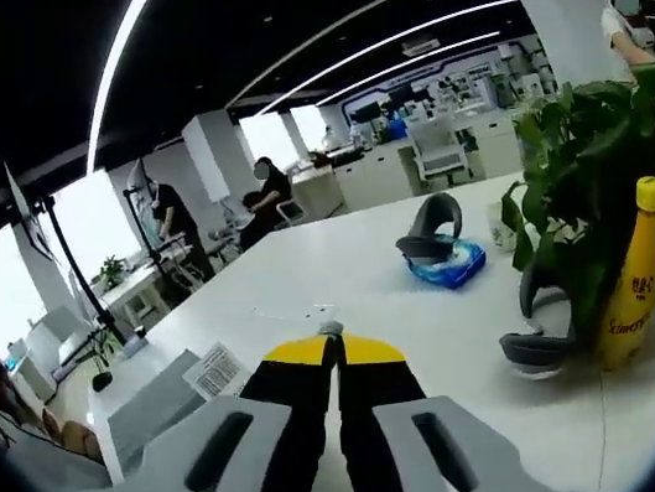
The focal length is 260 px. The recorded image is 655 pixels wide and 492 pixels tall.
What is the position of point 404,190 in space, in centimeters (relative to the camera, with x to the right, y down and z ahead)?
(78.7, -56.0, 255.4)

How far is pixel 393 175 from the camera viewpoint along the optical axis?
2.533 meters

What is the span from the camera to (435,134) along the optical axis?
90.93 inches

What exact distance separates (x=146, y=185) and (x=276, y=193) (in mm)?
1343

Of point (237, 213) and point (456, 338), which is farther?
point (237, 213)

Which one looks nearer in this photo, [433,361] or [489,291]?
[433,361]

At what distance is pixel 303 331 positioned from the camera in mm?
505

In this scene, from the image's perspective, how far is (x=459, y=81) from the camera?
4424 millimetres

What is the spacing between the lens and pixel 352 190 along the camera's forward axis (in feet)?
9.390

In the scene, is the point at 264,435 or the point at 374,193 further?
the point at 374,193

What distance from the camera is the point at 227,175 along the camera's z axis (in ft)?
13.878

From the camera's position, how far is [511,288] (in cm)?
34.3

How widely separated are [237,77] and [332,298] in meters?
4.215

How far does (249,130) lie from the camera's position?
5.069m

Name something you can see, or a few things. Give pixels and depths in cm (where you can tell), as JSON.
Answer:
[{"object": "white table", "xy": [411, 326], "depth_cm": 39.4}, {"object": "towel", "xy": [159, 407], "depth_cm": 39.7}, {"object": "yellow bottle", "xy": [634, 289]}, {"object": "potted plant", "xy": [591, 177]}, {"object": "white label", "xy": [221, 368]}]

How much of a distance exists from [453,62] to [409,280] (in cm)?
638.6

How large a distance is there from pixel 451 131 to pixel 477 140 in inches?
11.16

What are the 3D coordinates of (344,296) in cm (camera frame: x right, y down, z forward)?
(3.7, 11.0, 55.9)
